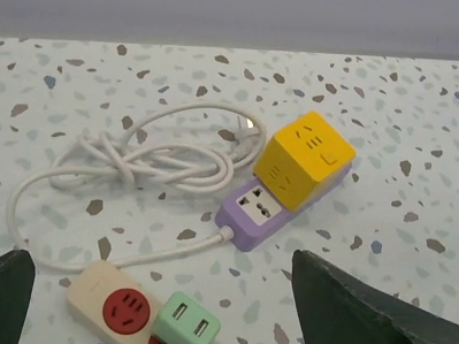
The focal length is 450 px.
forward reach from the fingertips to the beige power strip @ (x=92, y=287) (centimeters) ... 9.7
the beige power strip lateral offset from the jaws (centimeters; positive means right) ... -6.5
